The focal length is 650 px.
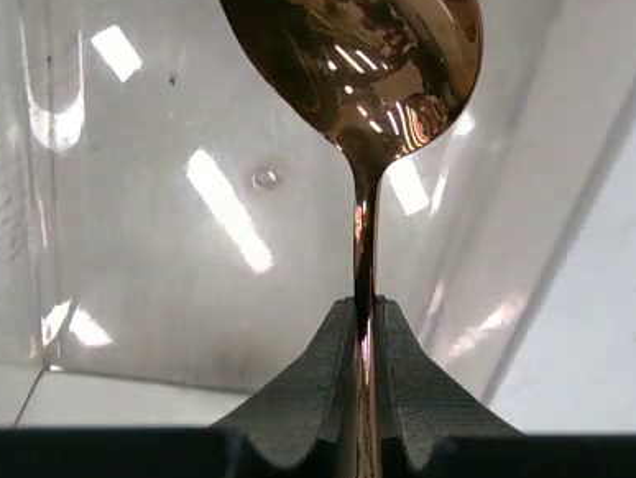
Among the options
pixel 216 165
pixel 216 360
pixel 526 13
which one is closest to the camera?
pixel 526 13

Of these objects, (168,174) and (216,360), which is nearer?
(168,174)

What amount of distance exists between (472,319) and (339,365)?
16.8cm

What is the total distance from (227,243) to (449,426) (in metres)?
0.168

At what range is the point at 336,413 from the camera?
0.082m

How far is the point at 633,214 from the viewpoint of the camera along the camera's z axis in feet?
0.742

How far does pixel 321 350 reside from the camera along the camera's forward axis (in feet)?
0.350

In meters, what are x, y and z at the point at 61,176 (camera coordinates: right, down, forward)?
(-0.085, -0.021, 0.223)

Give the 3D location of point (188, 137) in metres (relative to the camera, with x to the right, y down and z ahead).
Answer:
(-0.041, -0.033, 0.212)

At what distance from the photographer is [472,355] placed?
0.879 ft

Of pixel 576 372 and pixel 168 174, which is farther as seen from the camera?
pixel 576 372

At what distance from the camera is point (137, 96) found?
0.672 ft

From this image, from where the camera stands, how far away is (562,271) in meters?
0.242

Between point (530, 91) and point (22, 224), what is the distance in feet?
0.588

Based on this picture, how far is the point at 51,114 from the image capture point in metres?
0.210

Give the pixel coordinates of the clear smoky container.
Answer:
(140, 163)

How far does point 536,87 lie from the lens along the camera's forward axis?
19.7 cm

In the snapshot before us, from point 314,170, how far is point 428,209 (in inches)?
1.67
